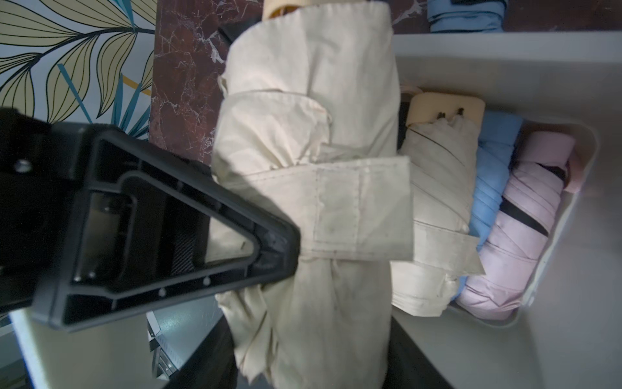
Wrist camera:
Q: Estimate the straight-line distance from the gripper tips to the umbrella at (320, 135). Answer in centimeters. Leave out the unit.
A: 7.2
